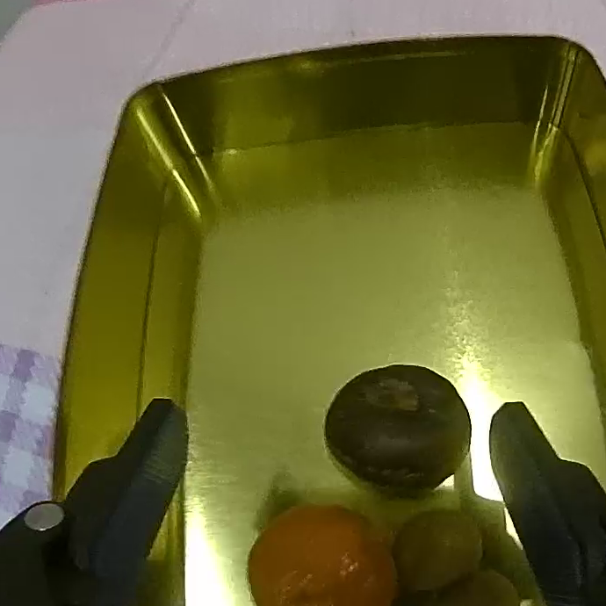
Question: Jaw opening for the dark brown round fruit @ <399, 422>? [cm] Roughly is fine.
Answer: 4 cm

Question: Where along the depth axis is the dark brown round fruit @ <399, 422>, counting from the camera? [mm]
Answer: 140 mm

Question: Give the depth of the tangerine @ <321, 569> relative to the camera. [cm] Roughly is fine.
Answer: 12 cm

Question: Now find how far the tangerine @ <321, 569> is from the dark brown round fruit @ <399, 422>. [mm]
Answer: 44 mm

